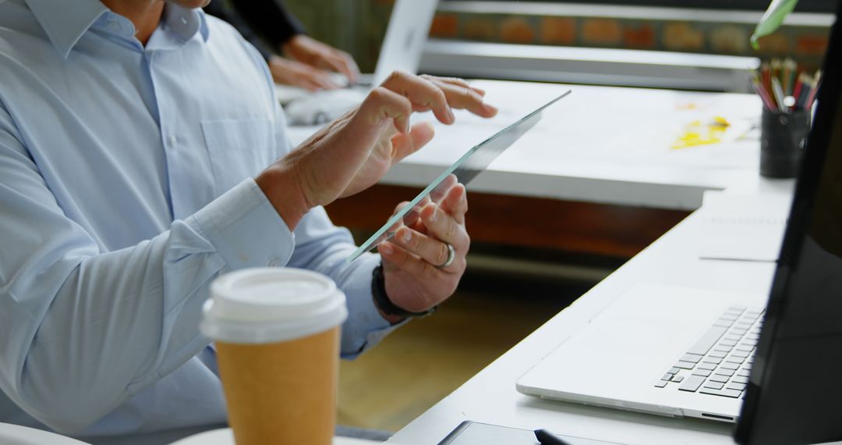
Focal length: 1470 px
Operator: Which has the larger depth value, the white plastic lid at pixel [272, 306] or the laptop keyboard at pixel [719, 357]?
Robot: That's the laptop keyboard.
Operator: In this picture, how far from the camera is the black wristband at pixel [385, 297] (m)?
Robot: It's 1.50 m away.
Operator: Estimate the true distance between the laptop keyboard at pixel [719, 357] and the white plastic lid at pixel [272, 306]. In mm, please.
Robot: I'd say 487 mm.
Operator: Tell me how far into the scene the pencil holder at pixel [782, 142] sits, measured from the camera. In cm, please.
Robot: It's roughly 190 cm from the lens.
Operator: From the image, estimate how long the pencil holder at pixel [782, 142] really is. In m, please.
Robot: around 0.09 m
